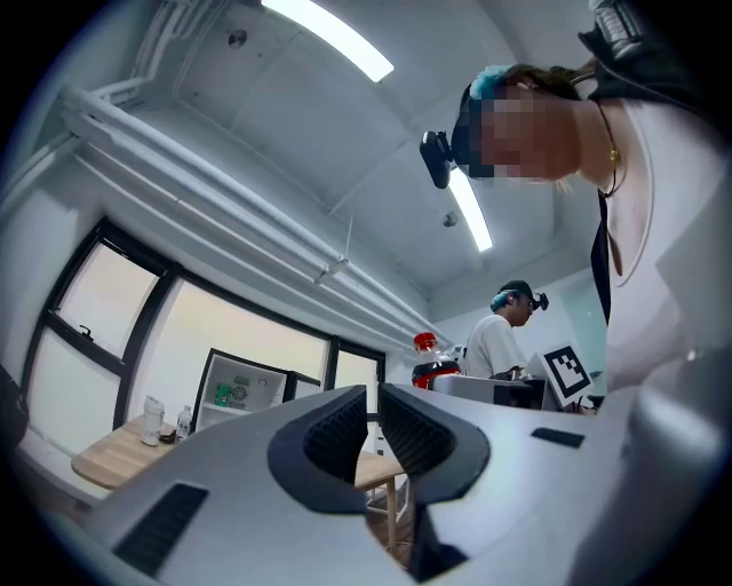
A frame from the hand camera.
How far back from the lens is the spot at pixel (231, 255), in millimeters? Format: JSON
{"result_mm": 1130}
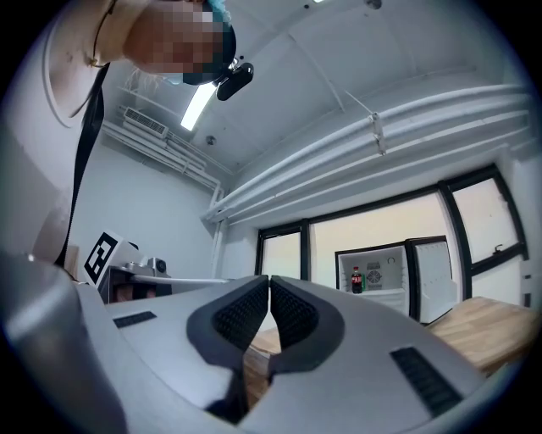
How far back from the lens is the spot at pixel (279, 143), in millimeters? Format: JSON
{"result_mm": 2196}
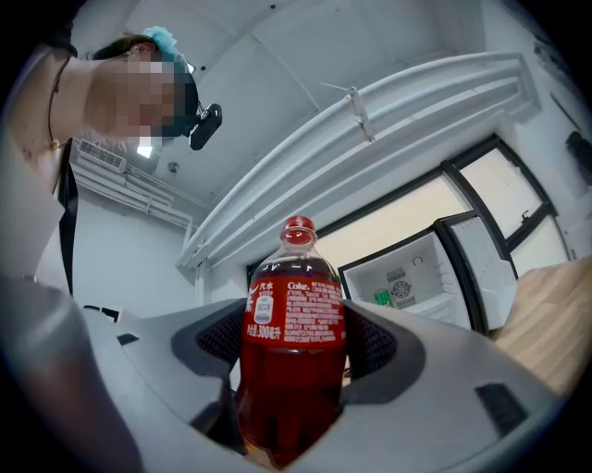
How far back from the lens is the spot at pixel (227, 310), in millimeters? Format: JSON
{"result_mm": 65}
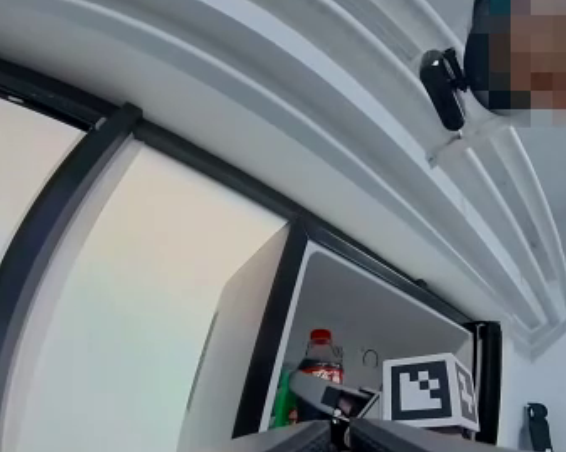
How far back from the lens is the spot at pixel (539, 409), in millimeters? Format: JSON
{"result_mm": 1142}
